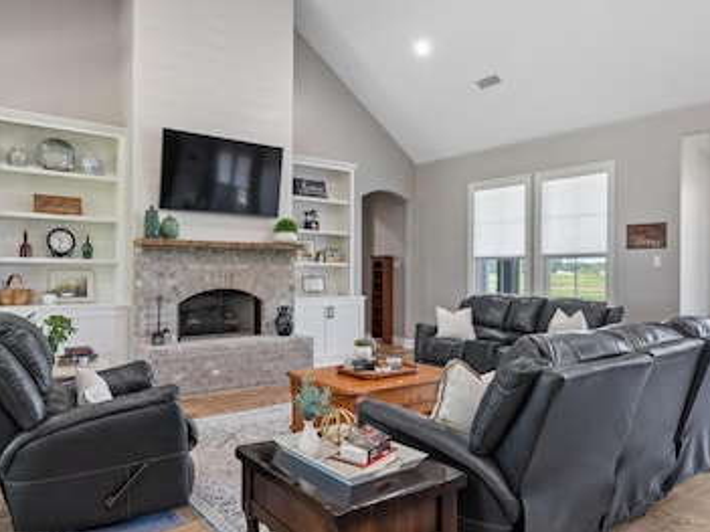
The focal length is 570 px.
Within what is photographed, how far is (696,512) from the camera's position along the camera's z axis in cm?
294

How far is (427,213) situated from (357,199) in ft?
4.59

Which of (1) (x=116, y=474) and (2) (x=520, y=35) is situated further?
(2) (x=520, y=35)

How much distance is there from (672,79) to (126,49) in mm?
5517

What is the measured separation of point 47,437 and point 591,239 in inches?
245

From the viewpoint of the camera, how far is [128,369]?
11.4 feet

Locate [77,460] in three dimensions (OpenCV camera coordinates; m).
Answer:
(-1.20, 0.84, 2.40)

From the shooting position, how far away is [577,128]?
6.97 metres

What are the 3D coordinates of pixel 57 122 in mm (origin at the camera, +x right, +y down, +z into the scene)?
(-2795, -1345, 5203)

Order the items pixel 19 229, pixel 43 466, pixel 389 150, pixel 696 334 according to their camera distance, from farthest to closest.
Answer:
1. pixel 389 150
2. pixel 19 229
3. pixel 696 334
4. pixel 43 466

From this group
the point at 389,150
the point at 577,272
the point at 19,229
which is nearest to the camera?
the point at 19,229

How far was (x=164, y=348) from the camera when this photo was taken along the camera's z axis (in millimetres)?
5242

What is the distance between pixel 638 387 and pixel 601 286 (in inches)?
195

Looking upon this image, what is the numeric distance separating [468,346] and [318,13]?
442 centimetres

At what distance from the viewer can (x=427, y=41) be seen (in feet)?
21.8

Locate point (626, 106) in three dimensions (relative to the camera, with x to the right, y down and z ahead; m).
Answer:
(2.92, -1.74, 6.42)

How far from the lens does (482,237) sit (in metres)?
8.02

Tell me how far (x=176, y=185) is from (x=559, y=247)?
4.62 meters

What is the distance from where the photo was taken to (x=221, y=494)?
296 centimetres

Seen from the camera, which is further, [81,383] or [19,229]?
[19,229]

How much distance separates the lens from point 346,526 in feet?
5.44

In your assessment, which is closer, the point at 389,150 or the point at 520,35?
the point at 520,35

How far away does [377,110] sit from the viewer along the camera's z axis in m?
8.22
